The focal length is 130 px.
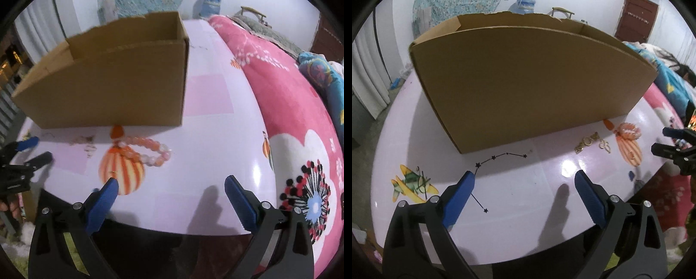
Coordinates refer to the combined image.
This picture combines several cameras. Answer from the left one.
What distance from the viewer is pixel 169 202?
130mm

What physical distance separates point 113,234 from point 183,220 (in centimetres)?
8.2

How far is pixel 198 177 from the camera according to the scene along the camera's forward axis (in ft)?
0.456

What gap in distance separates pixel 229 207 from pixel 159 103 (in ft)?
0.438

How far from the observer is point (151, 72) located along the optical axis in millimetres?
94

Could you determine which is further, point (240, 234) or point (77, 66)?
point (240, 234)

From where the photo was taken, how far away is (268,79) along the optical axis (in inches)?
7.04

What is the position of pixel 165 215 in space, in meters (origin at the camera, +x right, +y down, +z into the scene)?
(-0.005, 0.078, 0.124)

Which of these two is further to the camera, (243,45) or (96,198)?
(243,45)

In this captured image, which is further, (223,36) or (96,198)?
(223,36)

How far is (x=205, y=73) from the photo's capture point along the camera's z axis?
8.32 inches

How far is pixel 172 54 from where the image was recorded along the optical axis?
79 mm

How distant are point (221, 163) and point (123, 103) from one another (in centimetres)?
12.6

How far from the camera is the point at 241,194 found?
0.079 meters

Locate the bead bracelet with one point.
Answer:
(148,150)

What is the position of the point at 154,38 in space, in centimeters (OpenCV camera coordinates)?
(-3.6, -22.8, 22.4)

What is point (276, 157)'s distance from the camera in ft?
0.439

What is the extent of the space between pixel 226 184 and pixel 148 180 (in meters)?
0.082
